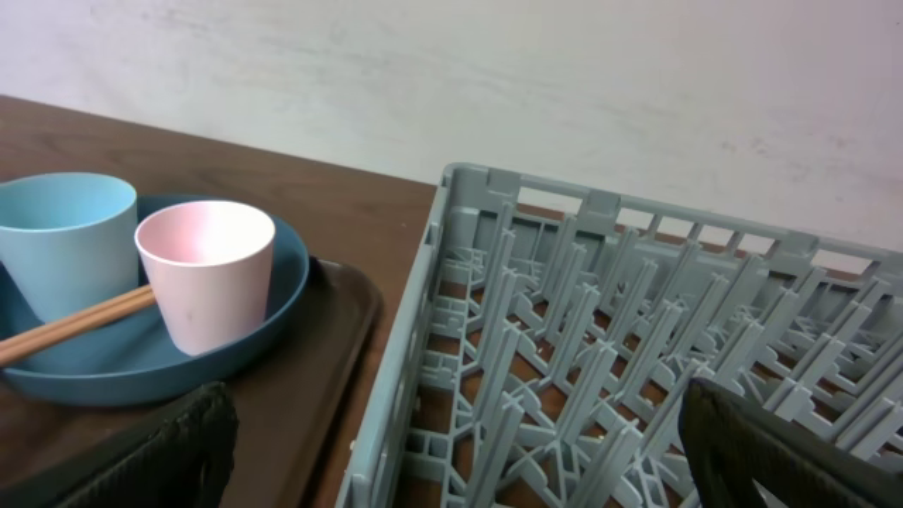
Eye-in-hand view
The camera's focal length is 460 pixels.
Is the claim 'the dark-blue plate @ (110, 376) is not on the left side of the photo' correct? no
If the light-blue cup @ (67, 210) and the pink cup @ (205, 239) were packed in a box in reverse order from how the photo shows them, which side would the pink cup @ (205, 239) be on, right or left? left
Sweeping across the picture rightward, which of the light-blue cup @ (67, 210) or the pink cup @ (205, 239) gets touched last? the pink cup
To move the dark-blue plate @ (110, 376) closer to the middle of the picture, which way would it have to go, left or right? right
